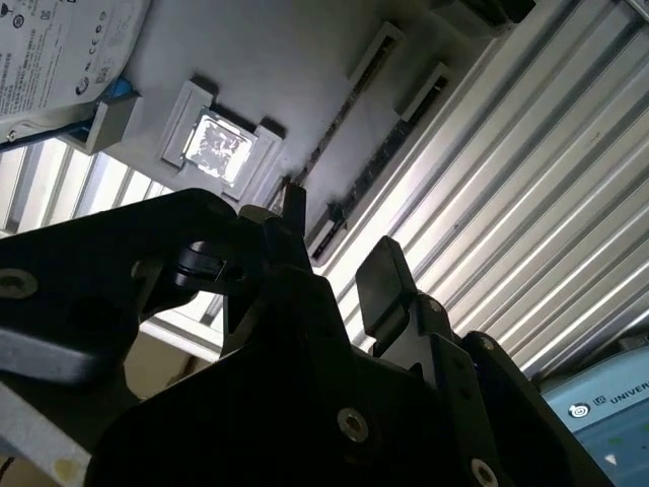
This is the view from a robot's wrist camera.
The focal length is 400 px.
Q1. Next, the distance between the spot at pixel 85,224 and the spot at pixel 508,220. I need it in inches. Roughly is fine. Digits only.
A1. 11

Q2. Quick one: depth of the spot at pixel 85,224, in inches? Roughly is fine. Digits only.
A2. 3

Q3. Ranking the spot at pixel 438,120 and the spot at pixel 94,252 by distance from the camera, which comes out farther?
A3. spot at pixel 438,120

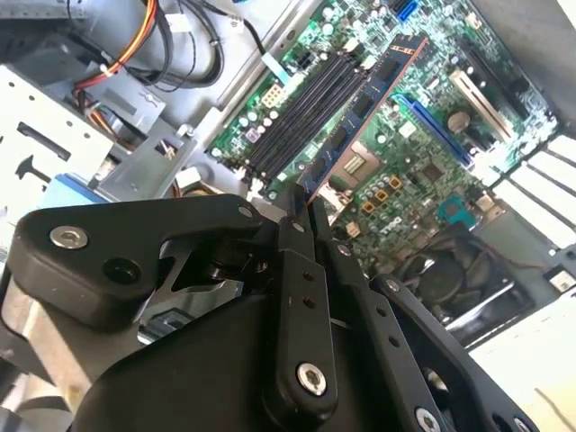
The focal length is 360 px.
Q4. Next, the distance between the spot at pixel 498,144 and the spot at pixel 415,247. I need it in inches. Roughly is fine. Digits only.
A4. 5

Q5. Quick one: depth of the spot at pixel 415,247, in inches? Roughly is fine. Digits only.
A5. 16

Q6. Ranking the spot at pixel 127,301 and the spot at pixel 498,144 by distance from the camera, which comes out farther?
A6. spot at pixel 498,144

